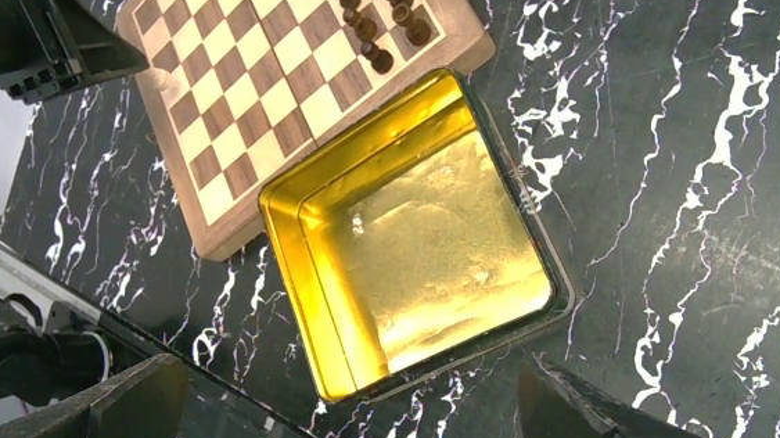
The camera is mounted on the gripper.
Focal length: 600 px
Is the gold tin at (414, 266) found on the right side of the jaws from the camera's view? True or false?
True.

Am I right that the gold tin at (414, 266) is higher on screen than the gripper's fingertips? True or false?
True.

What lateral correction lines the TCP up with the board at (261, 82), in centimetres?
left: 8.3

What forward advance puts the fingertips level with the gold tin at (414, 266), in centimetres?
21.1

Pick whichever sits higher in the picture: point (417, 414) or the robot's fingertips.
The robot's fingertips.

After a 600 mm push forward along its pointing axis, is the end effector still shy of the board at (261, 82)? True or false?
False.

